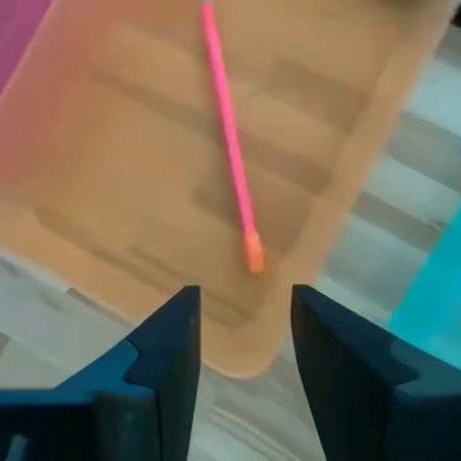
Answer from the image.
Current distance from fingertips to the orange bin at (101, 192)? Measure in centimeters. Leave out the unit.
19.4
